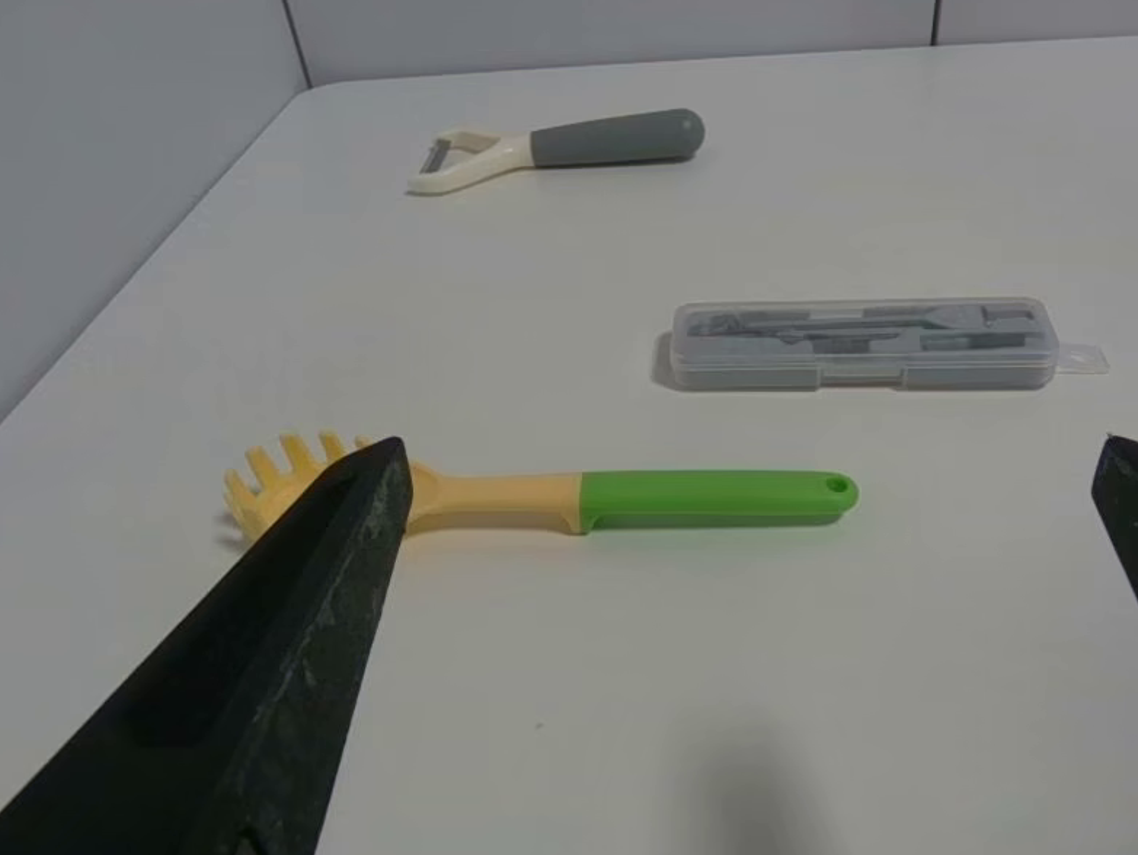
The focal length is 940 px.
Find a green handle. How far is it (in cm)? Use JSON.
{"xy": [633, 497], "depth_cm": 26.1}
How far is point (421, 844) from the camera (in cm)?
20.3
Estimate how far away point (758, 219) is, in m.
0.417
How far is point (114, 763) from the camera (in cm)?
7.2
